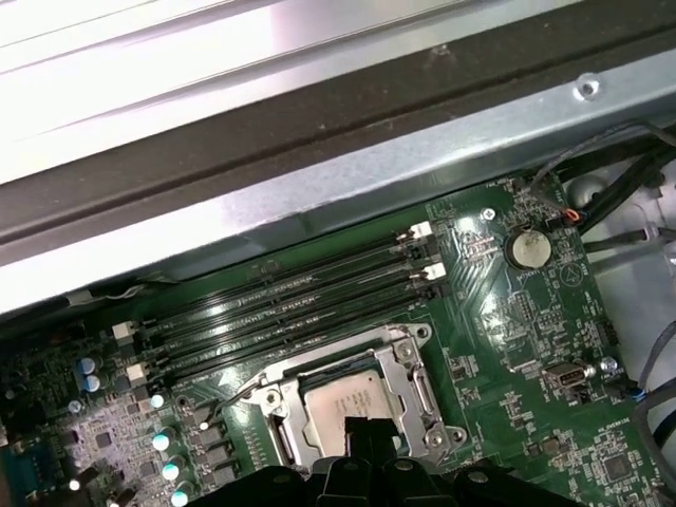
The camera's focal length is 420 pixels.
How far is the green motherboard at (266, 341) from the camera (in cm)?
21.2
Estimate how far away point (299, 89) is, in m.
0.064
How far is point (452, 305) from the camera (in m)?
0.215
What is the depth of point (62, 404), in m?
0.207
